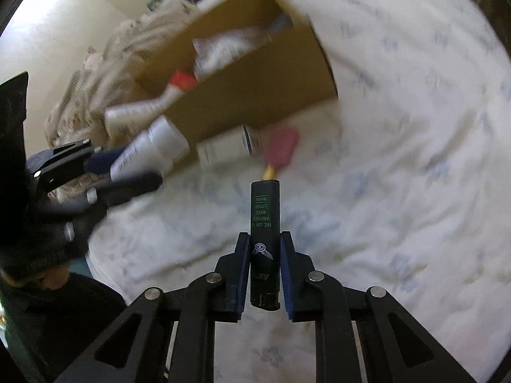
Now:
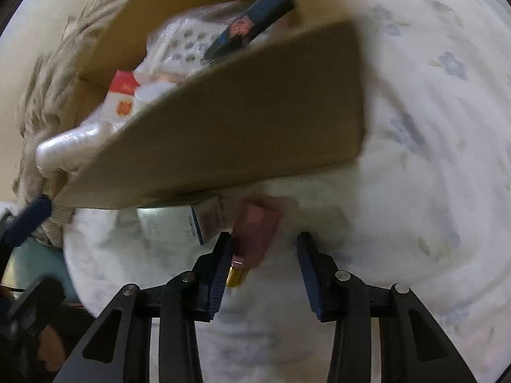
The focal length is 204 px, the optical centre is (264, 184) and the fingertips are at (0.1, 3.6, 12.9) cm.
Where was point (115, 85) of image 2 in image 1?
[174, 79]
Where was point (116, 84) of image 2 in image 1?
[174, 78]
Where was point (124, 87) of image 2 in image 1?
[180, 81]
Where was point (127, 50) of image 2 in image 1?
[178, 58]
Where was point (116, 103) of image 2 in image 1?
[175, 91]
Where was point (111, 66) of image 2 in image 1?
[164, 70]
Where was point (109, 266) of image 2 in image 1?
[147, 230]
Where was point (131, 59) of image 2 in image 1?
[181, 65]
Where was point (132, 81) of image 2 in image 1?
[188, 75]
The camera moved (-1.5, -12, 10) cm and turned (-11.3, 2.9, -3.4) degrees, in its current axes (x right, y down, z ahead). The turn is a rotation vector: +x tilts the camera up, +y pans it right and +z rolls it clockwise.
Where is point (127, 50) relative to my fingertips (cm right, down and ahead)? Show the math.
In image 1: (178, 58)
Lens distortion: too large to triangulate
Depth ≈ 15.5 cm
Right of the camera ≈ -15.8 cm
Down from the camera ≈ -15.4 cm
From the fingertips = (right, down, depth) - fingertips = (-15.8, -15.4, 15.5) - (0.1, 3.6, 12.9) = (-15.9, -19.0, 2.6) cm
Between the fingers? no
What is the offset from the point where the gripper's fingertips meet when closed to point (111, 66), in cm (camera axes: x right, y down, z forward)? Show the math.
In image 1: (164, 70)
Lens distortion: too large to triangulate
Depth ≈ 16.7 cm
Right of the camera ≈ -19.2 cm
Down from the camera ≈ -14.8 cm
From the fingertips = (right, down, depth) - fingertips = (-19.2, -14.8, 16.7) - (0.1, 3.6, 12.9) = (-19.3, -18.4, 3.8) cm
Between the fingers? no
